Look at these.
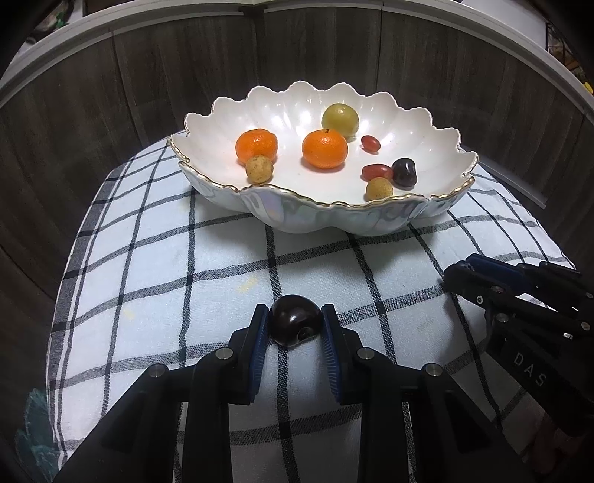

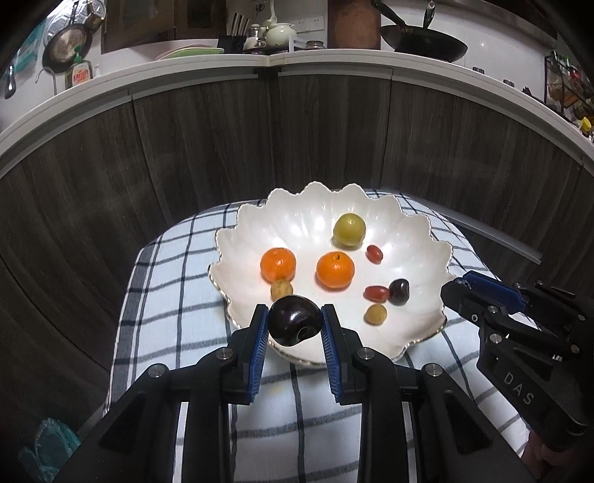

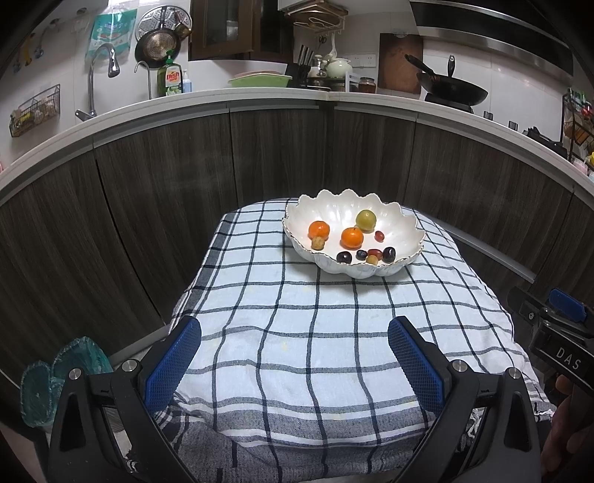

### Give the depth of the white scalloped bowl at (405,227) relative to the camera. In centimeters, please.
45.6 centimetres

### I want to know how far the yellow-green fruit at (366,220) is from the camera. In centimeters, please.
48.2 centimetres

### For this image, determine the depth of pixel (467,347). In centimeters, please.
24.8 centimetres

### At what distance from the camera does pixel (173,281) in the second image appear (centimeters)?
28.8 centimetres

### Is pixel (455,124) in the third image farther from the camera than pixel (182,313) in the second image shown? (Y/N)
Y

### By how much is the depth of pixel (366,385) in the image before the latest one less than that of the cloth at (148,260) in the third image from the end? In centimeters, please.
9.5 centimetres

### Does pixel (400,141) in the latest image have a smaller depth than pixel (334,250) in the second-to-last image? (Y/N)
N

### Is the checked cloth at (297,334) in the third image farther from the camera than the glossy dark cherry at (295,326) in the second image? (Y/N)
Y

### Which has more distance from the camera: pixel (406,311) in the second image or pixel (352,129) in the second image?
pixel (352,129) in the second image

